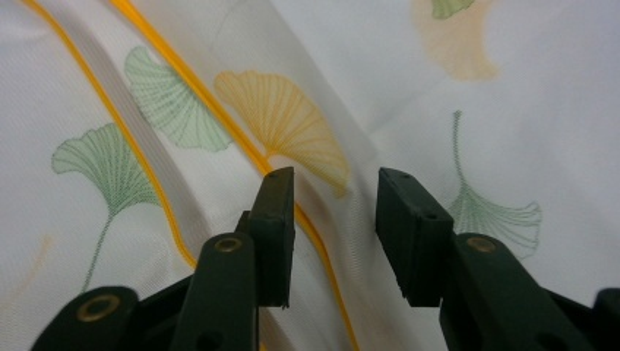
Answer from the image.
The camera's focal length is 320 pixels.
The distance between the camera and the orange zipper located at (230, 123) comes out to 0.122 m.
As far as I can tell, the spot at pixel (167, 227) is 0.115 m from the camera.
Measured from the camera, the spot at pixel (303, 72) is 0.126 m away.
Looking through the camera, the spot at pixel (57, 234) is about 0.114 m away.
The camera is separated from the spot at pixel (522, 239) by 0.121 m.
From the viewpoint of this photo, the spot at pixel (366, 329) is 0.115 m away.
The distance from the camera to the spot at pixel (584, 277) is 0.119 m.
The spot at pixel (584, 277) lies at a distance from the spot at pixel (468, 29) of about 0.108 m.
